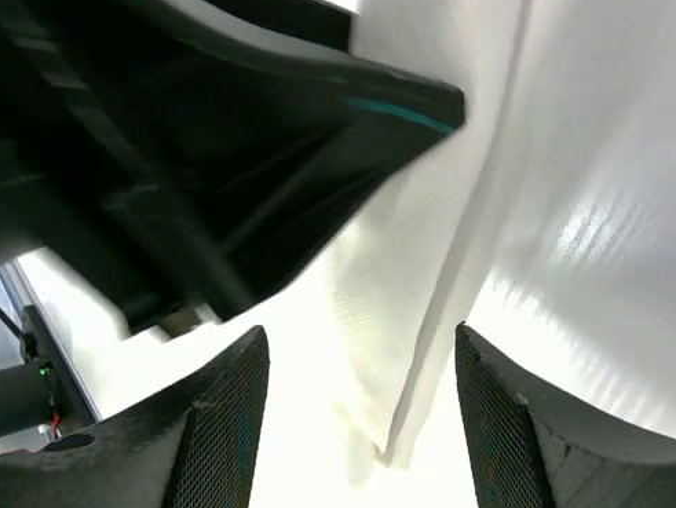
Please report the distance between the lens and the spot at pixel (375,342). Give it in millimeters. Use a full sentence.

Looking through the camera, the spot at pixel (375,342) is about 209mm away.

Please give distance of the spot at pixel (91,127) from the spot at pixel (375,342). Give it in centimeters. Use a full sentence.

distance from the spot at pixel (91,127) to the spot at pixel (375,342) is roughly 14.0cm

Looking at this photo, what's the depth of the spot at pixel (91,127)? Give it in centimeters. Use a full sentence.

The spot at pixel (91,127) lies at roughly 9.4cm from the camera.

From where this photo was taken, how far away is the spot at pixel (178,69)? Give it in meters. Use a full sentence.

In camera coordinates, the spot at pixel (178,69) has a depth of 0.101m.

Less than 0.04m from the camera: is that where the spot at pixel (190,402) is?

No.

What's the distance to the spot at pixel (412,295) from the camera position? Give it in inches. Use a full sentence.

Measured from the camera, the spot at pixel (412,295) is 7.6in away.

